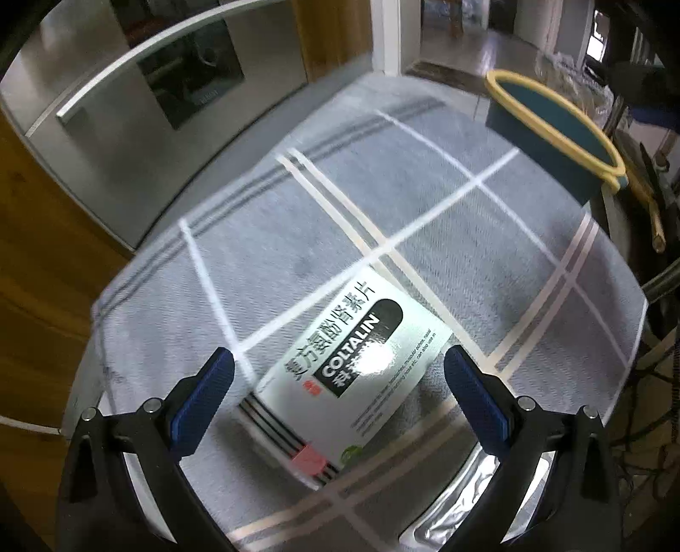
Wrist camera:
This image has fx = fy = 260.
dist the grey checked mat seen at <425, 221> to the spot at <472, 124>: 177 mm
lens-to-spot at <472, 124> distance: 246 mm
line length the spot at <381, 385> to the spot at <292, 389>: 54 mm
the spot at <164, 108> to the spot at <310, 223> dist: 374 mm
depth to the grey checked mat seen at <425, 221>: 197 mm
camera range to the spot at <310, 223>: 206 mm
shallower of the spot at <381, 385> and the spot at <164, 108>: The spot at <381, 385>
